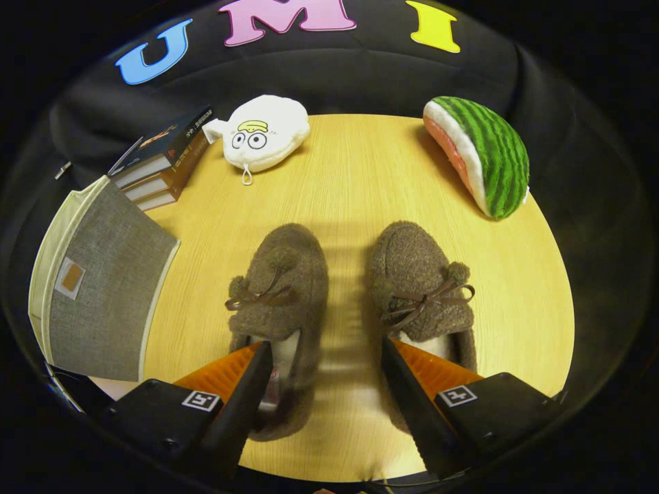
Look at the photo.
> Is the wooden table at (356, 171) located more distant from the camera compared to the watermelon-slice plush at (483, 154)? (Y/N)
Y.
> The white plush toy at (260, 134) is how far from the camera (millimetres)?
302mm.
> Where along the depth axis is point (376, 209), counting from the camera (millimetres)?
291mm.
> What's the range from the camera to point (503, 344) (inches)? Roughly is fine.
7in.
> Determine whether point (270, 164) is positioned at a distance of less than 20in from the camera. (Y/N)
Y.
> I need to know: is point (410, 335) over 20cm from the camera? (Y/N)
N.
